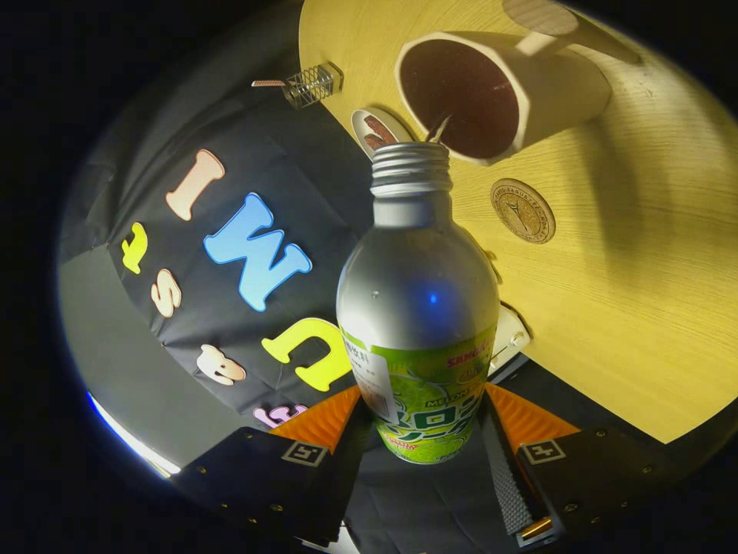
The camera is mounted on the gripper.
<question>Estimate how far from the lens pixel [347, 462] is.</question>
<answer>8.0 centimeters</answer>
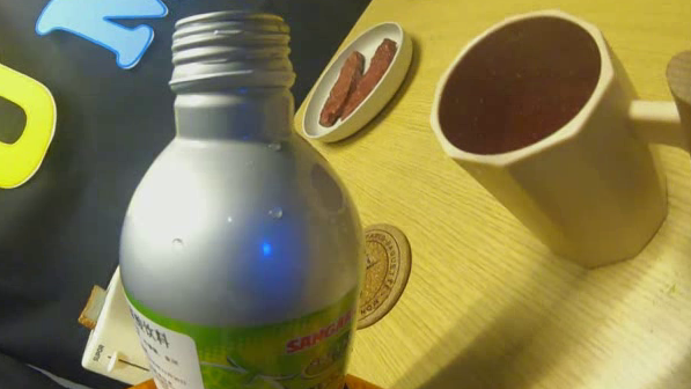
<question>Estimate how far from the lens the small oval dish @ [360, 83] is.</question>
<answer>49.2 centimeters</answer>
